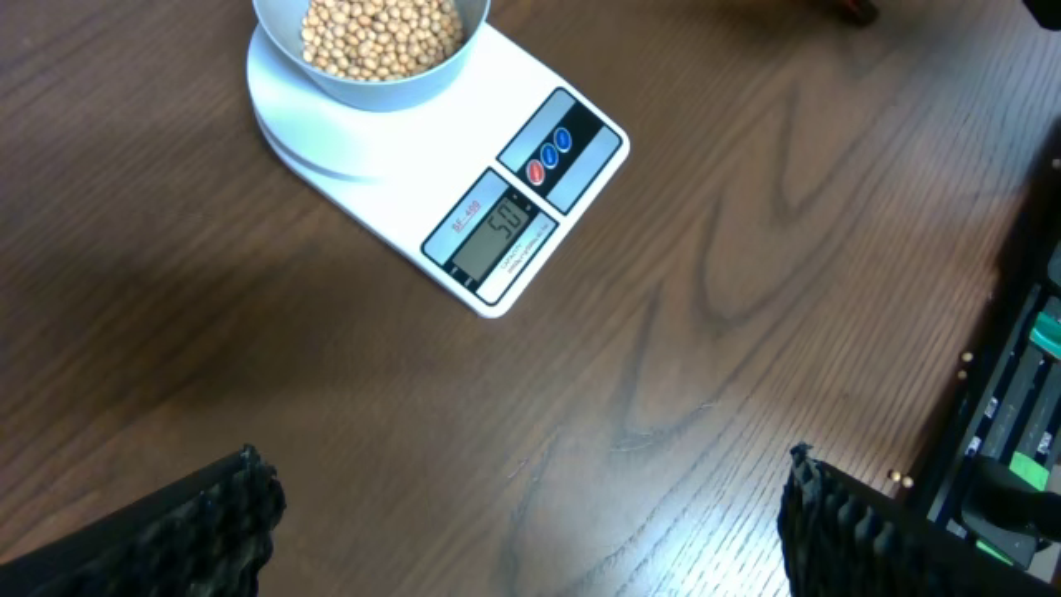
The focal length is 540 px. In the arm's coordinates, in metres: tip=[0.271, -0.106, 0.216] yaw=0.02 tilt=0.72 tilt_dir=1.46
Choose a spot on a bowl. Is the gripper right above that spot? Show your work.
Bowl: pixel (385, 97)
Where the gripper would land: (489, 454)
Error right in the image ≈ -0.061 m
Error up in the image ≈ 0.182 m
Image right, in the arm's axes = (cos(yaw), sin(yaw)) = (cos(0.02), sin(0.02)) = (1.000, 0.020)
Image up, in the arm's axes = (-sin(yaw), cos(yaw)) = (-0.020, 1.000)
Move = error right × image right + error up × image up = -0.061 × (1.000, 0.020) + 0.182 × (-0.020, 1.000) = (-0.065, 0.181) m
New position = tip + move = (0.271, -0.106) + (-0.065, 0.181) = (0.206, 0.075) m
Length of the move = √((-0.065)² + 0.181²) = 0.192 m
Lined up (within 0.02 m)? 0.192 ≥ 0.02, so no
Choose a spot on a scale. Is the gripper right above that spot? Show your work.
Scale: pixel (469, 174)
Where the gripper would land: (489, 454)
Error right in the image ≈ -0.017 m
Error up in the image ≈ 0.162 m
Image right, in the arm's axes = (cos(yaw), sin(yaw)) = (cos(0.02), sin(0.02)) = (1.000, 0.020)
Image up, in the arm's axes = (-sin(yaw), cos(yaw)) = (-0.020, 1.000)
Move = error right × image right + error up × image up = -0.017 × (1.000, 0.020) + 0.162 × (-0.020, 1.000) = (-0.020, 0.162) m
New position = tip + move = (0.271, -0.106) + (-0.020, 0.162) = (0.251, 0.056) m
Length of the move = √((-0.020)² + 0.162²) = 0.163 m
Lined up (within 0.02 m)? 0.163 ≥ 0.02, so no
